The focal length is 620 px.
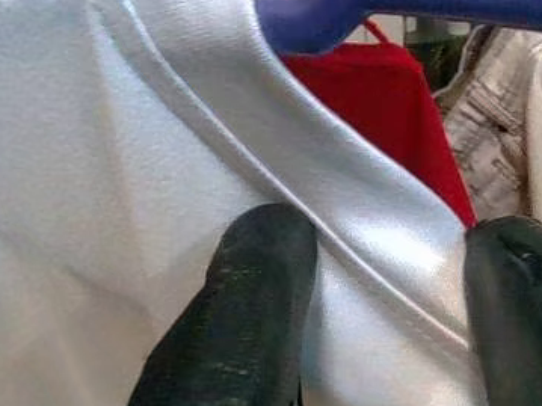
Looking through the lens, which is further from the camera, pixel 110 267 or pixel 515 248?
pixel 110 267

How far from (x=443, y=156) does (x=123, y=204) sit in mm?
369

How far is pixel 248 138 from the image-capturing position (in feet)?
0.330

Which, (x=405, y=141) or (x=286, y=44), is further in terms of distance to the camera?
(x=405, y=141)

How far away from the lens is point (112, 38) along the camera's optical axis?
0.099 m

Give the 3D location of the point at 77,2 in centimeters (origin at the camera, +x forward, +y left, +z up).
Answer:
(9.8, 3.0, 3.1)

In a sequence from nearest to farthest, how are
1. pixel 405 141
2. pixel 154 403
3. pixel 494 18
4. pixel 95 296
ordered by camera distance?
pixel 154 403 → pixel 494 18 → pixel 95 296 → pixel 405 141

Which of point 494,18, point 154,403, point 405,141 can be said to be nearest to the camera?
point 154,403

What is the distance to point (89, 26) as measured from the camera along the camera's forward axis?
99 millimetres

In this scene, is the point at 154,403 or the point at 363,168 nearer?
the point at 154,403

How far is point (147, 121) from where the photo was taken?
0.338 ft

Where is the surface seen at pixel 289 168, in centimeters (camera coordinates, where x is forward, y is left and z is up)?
(10.0, -0.3, 0.6)

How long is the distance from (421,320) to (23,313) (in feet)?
0.296

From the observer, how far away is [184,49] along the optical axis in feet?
0.316

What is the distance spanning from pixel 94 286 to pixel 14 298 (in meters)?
0.025

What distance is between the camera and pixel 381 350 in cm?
10.0

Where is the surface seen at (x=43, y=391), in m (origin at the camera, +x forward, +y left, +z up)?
(0.153, 0.054, -0.045)

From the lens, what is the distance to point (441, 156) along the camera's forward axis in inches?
17.53

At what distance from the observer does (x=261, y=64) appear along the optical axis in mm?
94

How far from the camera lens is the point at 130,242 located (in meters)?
0.114

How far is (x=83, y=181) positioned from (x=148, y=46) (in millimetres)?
31

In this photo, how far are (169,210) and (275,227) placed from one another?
0.025m
